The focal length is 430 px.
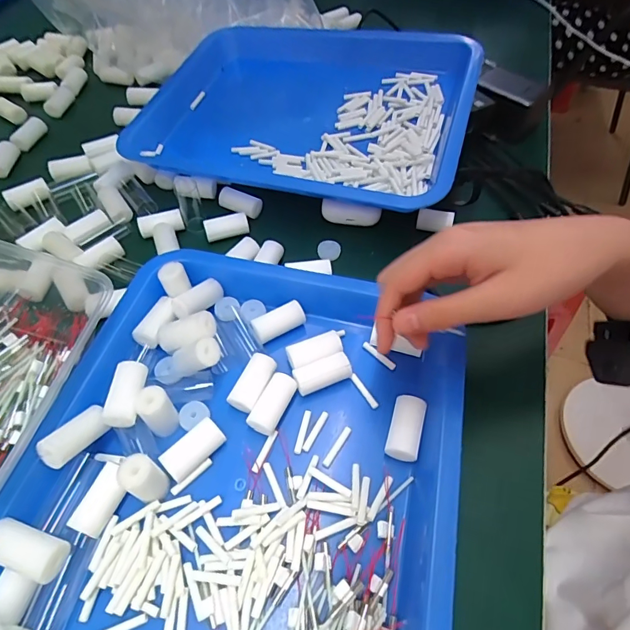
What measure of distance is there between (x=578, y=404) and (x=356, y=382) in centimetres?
93.0

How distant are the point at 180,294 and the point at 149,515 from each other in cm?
16.2

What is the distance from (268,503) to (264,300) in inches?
6.23

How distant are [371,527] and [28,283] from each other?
334 millimetres

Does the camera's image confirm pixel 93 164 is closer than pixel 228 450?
No

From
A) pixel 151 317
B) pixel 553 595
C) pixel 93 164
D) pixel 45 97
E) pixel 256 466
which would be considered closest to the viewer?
pixel 256 466

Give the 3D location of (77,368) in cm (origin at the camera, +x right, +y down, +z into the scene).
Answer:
(-17.2, 3.9, 31.1)

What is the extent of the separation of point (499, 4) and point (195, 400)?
82.7cm

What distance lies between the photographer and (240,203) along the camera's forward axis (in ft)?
1.41

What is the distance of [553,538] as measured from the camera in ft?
1.32

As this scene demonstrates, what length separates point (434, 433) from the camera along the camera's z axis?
0.987 feet

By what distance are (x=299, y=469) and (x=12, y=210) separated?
382mm

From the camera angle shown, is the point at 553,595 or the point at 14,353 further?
the point at 553,595

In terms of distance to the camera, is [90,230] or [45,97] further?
[45,97]

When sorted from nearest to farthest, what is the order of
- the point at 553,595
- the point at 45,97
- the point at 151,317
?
the point at 151,317
the point at 553,595
the point at 45,97

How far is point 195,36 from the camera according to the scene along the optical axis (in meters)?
0.55

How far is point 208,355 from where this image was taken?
0.972 ft

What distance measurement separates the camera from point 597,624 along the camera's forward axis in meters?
0.33

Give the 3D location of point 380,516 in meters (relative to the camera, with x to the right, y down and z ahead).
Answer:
(0.040, 0.124, 0.265)

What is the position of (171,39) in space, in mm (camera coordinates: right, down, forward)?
(-190, -365, 568)

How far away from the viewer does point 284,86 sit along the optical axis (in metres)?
0.51

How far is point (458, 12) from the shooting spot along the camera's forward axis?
809 millimetres

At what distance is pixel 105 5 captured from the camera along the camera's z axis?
0.56 m
